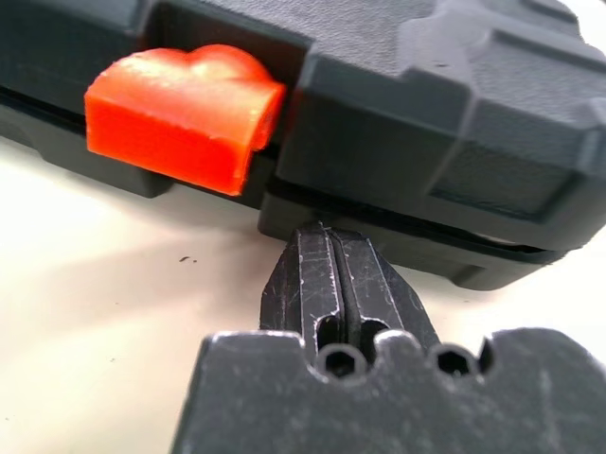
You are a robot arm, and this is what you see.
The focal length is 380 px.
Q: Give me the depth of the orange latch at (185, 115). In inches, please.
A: 2.4 in.
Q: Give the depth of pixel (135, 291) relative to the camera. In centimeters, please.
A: 10.1 cm.
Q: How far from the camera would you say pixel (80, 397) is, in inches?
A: 3.4 in.
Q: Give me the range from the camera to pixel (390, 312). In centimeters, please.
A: 6.1 cm.
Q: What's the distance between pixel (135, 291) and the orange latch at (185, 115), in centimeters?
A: 5.9 cm.
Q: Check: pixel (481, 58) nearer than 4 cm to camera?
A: No.
